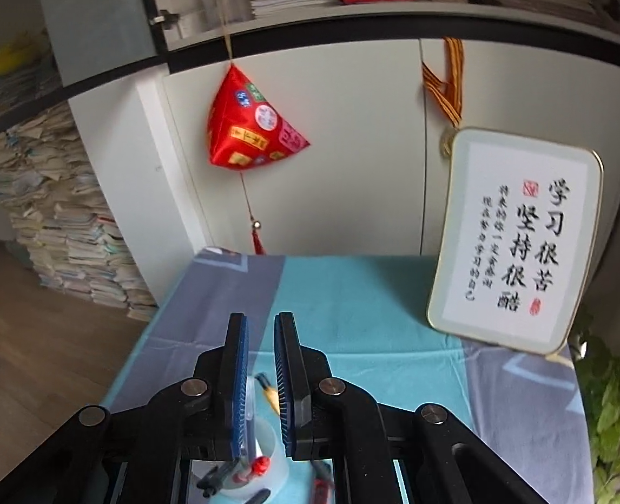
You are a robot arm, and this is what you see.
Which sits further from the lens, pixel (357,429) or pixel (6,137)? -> pixel (6,137)
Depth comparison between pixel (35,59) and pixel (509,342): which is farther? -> pixel (35,59)
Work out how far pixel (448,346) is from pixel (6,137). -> about 1444 millimeters
